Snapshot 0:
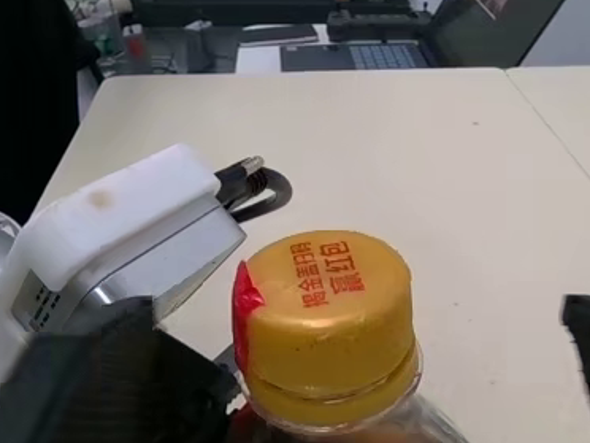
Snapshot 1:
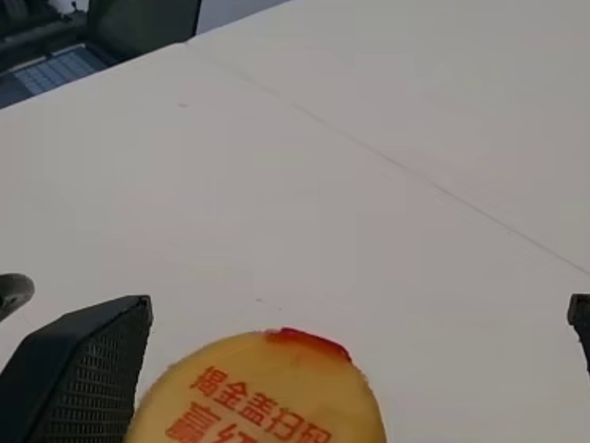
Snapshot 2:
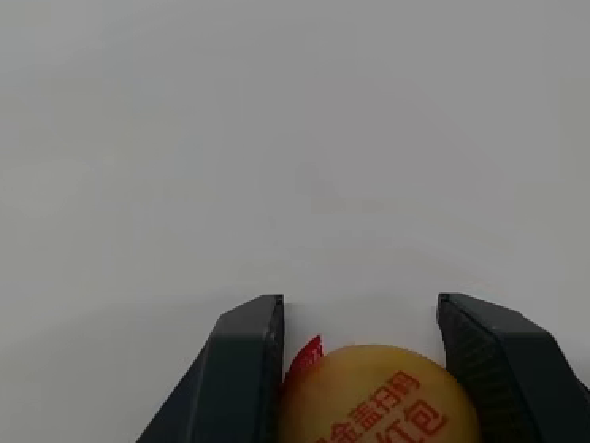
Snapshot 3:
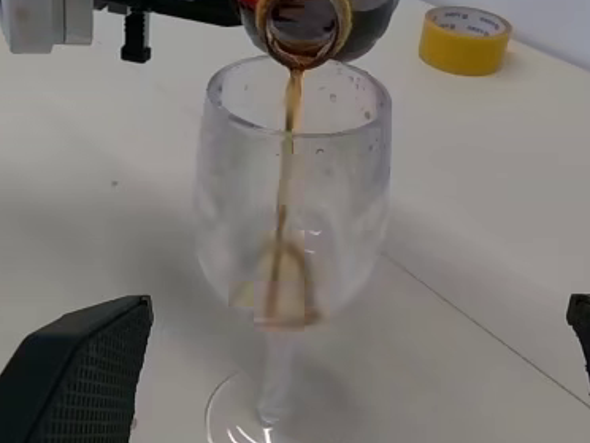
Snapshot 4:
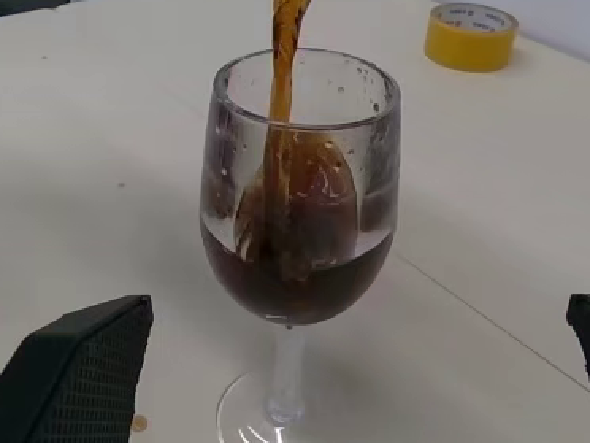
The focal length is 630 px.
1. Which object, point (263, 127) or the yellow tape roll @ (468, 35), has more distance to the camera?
the yellow tape roll @ (468, 35)
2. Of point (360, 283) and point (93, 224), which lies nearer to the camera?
point (360, 283)
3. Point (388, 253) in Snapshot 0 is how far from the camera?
about 9.0 centimetres
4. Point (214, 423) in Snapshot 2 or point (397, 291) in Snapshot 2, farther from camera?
point (397, 291) in Snapshot 2
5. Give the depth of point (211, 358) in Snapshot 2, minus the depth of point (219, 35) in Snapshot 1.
-58.7 centimetres
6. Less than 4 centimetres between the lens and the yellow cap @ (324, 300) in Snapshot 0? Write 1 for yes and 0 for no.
0
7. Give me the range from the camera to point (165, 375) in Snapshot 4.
about 31.6 centimetres
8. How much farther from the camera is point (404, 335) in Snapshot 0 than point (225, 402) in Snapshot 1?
2.2 centimetres
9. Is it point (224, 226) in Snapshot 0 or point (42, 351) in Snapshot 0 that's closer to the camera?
point (42, 351) in Snapshot 0
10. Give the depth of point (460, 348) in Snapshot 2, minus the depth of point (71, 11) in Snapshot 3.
-14.9 centimetres
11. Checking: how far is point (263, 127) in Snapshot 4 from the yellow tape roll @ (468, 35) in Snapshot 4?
about 51.1 centimetres
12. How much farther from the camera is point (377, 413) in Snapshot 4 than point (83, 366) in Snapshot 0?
23.2 centimetres
